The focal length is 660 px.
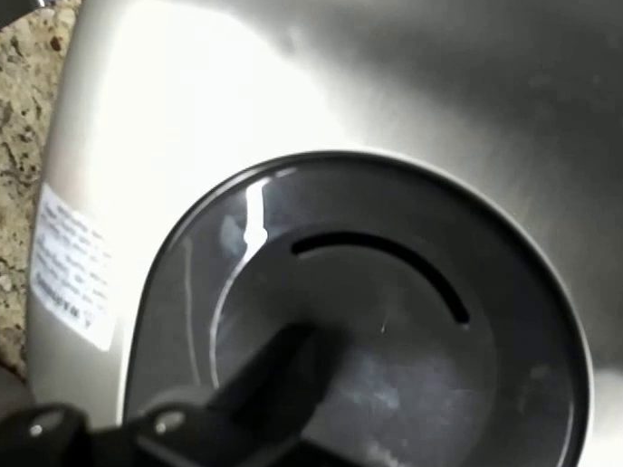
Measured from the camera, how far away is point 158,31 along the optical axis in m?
0.17

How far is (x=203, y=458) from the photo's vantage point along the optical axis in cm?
9.6

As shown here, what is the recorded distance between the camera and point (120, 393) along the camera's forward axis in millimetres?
183

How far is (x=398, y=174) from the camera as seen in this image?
14.9 centimetres

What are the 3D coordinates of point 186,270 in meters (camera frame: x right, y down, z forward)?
(-0.032, 0.009, 0.171)

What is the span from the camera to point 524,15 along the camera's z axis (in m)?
0.14

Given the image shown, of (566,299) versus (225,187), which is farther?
(225,187)

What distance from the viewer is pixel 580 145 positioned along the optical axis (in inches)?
5.44

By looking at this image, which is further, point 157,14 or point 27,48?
point 27,48

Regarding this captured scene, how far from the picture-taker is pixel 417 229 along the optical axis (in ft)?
0.49

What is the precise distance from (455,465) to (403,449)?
3.5cm

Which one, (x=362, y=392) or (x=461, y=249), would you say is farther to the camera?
(x=461, y=249)

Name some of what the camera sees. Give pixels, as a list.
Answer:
- dark round vent cover (385, 359)

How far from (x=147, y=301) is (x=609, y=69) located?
12.4 centimetres

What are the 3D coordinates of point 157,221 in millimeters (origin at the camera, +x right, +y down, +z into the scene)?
(-40, -3, 173)

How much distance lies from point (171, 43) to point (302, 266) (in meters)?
0.06

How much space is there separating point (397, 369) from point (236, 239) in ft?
0.17

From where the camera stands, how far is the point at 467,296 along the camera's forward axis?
14.6 centimetres
